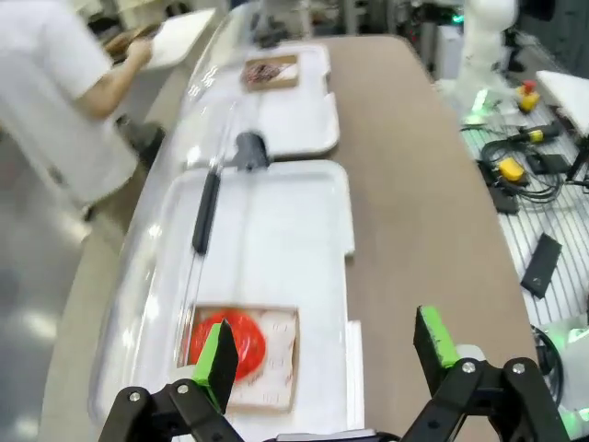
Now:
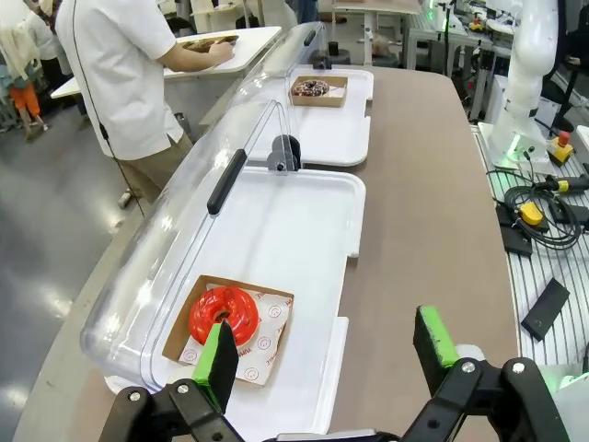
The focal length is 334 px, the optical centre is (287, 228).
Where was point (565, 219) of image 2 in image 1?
[545, 170]
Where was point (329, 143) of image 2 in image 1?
[295, 128]
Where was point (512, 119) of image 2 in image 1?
[475, 74]
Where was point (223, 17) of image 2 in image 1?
[150, 8]
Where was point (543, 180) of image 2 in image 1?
[517, 133]
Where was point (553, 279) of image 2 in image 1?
[543, 234]
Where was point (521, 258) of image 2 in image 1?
[509, 216]
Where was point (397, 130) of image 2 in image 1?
[362, 102]
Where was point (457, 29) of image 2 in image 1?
out of view
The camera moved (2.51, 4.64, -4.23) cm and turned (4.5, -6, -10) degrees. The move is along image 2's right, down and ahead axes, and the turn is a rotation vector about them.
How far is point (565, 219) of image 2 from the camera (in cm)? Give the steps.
Match in image 1: (545, 170)
Lens distortion: too large to triangulate
Estimated depth ≈ 64.2 cm
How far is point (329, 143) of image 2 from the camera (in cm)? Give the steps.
Match in image 1: (295, 128)
Lens distortion: small
With the camera's turn undone = (295, 128) rotated by (-4.5, 6, 10) degrees = (344, 161)
Parallax in y = 161 - 143 = 18 px
Pixels from centre = 161 - 228 = -67 px
Depth = (focal length * move down - pixels from centre * move ahead) / parallax = (334 * 4.64 - (-67) * (-4.23)) / 18 = (1549.76 - 283.41) / 18 = 1266.35 / 18 = 70.4 cm
